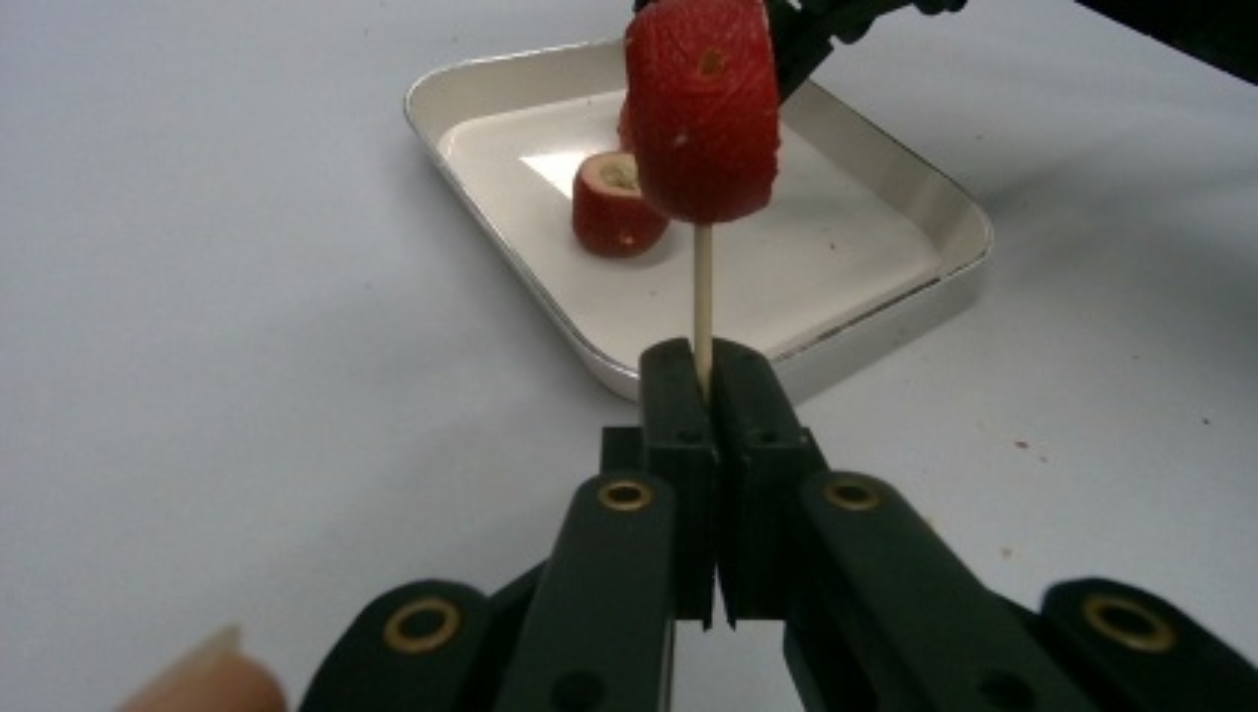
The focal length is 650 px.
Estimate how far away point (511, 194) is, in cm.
20.0
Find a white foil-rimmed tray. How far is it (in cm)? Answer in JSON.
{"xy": [867, 235], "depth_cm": 21.5}
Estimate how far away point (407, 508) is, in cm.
13.3
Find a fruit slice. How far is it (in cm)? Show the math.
Pixel: (618, 223)
Opposite edges: (585, 158), (635, 253)
Size in pixels = √((635 − 585)² + (253 − 158)²) = 107 px
True size ≈ 3.0 cm
Distance from the camera = focal length × true size ÷ size in pixels = 650 × 3.0 ÷ 107 = 18.2 cm
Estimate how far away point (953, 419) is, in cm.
17.2
